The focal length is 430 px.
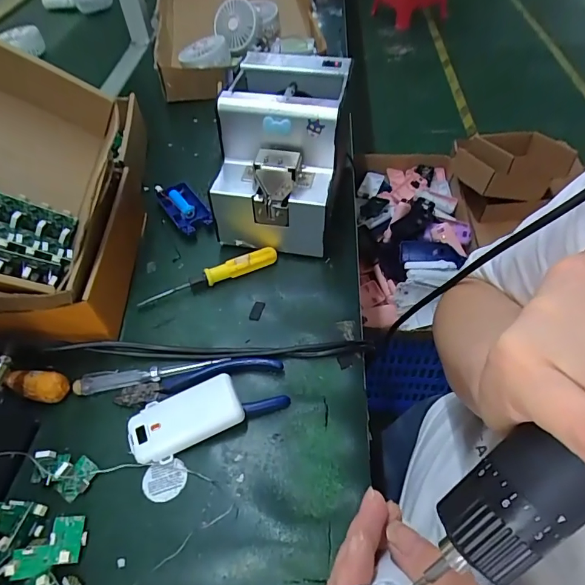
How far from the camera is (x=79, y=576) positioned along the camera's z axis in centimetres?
30.1

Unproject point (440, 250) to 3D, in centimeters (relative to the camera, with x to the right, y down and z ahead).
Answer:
(29.3, -8.3, 84.4)

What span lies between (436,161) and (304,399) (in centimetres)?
89.3

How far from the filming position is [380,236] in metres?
0.930

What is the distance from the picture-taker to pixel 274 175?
42.6 cm

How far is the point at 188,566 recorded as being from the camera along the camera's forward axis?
0.302 metres

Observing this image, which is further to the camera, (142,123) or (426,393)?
(426,393)

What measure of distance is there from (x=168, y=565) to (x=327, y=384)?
0.184 m

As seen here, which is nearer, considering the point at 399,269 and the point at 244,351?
the point at 244,351

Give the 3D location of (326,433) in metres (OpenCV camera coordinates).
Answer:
(0.029, 0.119, 0.360)

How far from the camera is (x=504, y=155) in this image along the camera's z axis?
88.7 centimetres

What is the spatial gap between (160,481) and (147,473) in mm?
13

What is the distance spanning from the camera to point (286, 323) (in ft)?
1.402

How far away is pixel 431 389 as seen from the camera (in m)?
1.042

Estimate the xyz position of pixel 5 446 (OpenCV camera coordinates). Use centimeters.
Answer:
(-24.2, 12.9, 35.9)

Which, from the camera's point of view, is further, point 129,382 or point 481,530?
point 129,382

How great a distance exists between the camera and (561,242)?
10.95 inches

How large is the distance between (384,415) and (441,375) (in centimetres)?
20.9

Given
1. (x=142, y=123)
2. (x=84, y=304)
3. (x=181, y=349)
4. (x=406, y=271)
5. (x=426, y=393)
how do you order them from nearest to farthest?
(x=84, y=304)
(x=181, y=349)
(x=142, y=123)
(x=406, y=271)
(x=426, y=393)

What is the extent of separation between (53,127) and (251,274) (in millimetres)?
252

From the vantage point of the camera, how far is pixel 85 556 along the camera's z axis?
30.8 cm

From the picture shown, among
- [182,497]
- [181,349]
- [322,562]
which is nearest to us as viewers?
[322,562]

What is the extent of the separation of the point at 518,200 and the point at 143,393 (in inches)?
34.69
